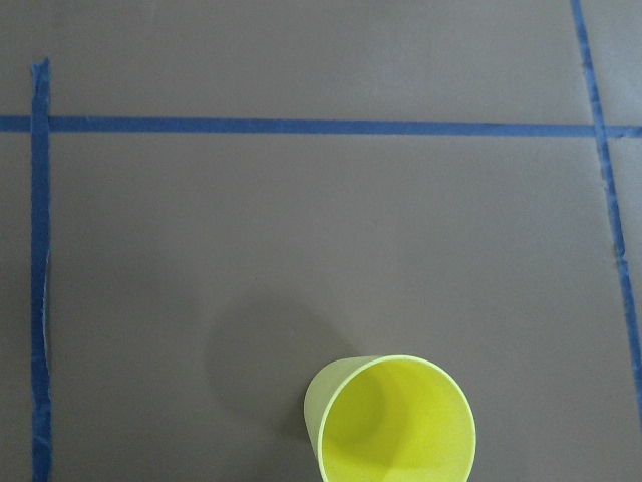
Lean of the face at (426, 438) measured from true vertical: 16°
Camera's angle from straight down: 15°
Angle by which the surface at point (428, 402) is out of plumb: 15°
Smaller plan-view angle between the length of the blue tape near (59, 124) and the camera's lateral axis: 4°
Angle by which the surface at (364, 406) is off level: 15°
